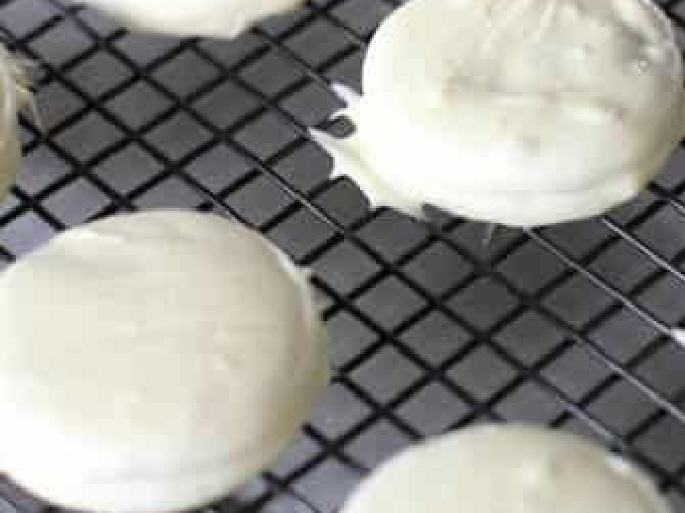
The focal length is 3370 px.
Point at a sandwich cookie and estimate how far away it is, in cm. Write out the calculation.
Pixel: (514, 95)
Endpoints: (313, 135), (681, 58)
Size in pixels = √((681 − 313)² + (135 − 58)²) = 376 px
True size ≈ 5.7 cm
Depth = focal length × true size / size in pixels = 3370 × 5.7 / 376 = 51.1 cm
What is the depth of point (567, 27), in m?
0.52
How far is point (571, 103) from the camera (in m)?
0.51
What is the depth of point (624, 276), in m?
0.52
